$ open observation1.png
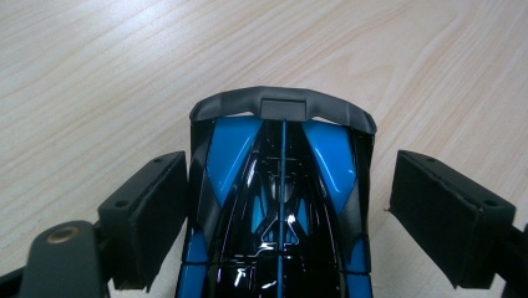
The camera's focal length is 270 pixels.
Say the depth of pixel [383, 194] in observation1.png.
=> Approximately 5 inches.
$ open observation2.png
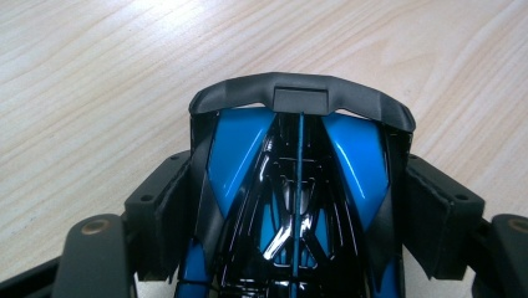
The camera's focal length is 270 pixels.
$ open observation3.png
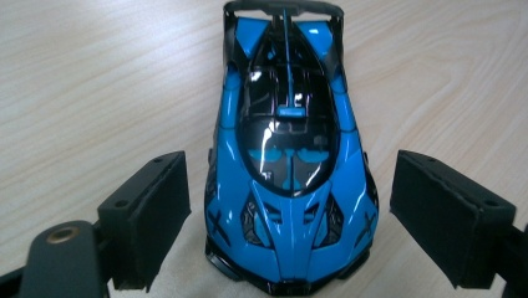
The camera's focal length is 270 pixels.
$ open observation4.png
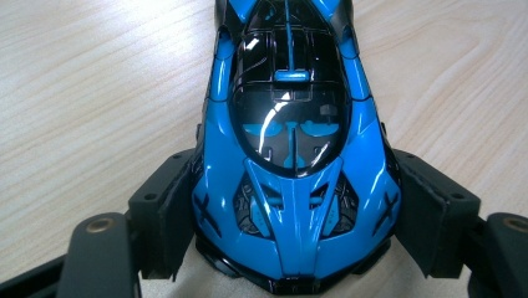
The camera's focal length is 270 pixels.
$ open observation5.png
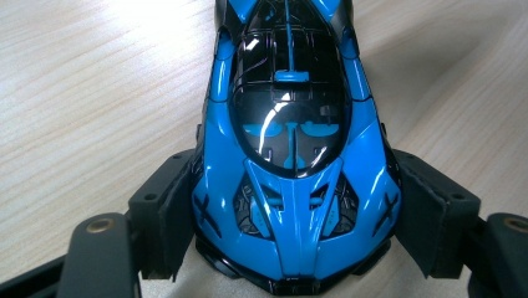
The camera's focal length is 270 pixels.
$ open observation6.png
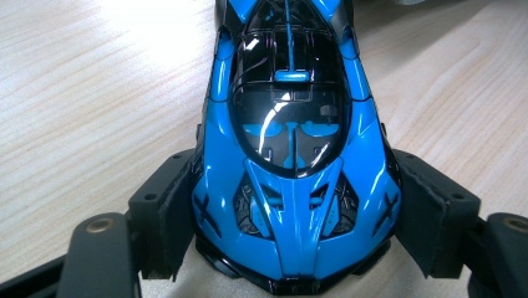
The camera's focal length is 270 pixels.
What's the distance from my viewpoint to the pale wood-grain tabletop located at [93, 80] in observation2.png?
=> Approximately 5 inches.
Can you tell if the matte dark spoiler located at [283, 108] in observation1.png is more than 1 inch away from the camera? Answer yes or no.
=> Yes.
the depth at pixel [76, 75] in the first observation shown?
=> Approximately 6 inches.
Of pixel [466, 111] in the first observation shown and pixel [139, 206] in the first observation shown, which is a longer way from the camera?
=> Pixel [466, 111] in the first observation shown.
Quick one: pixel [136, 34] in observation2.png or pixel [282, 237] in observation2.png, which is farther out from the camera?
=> Pixel [136, 34] in observation2.png.
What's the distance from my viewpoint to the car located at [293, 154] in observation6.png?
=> Approximately 3 inches.
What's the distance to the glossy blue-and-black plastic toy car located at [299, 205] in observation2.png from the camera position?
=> Approximately 3 inches.
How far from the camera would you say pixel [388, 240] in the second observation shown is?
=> Approximately 3 inches.
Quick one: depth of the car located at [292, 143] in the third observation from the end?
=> Approximately 3 inches.
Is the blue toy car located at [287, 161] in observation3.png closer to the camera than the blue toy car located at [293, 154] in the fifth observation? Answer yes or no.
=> No.
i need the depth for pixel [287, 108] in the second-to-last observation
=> Approximately 3 inches.
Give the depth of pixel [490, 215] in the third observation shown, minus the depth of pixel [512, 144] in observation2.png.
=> -2 inches.
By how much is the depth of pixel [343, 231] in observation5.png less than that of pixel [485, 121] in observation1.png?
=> 3 inches.
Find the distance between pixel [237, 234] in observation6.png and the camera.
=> Approximately 3 inches.
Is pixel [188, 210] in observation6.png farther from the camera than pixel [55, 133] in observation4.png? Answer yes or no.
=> No.
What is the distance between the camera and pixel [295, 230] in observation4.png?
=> Approximately 3 inches.
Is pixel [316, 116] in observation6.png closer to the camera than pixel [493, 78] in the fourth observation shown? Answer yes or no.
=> Yes.
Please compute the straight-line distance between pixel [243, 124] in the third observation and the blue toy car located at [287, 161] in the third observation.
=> Approximately 1 inch.
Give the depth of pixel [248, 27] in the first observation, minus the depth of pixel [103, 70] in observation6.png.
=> 1 inch.
